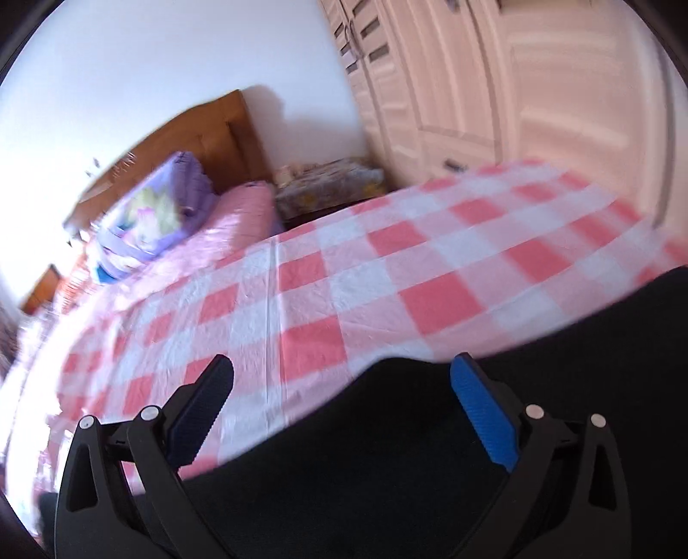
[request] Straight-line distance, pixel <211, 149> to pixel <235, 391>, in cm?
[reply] approximately 143.0 cm
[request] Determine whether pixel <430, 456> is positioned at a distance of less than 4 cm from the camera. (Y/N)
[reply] N
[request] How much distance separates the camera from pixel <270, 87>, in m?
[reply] approximately 1.174 m
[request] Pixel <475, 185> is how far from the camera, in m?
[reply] approximately 0.328 m
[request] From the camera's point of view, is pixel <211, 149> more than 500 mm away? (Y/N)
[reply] Y
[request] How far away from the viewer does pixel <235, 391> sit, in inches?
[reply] approximately 7.5 in
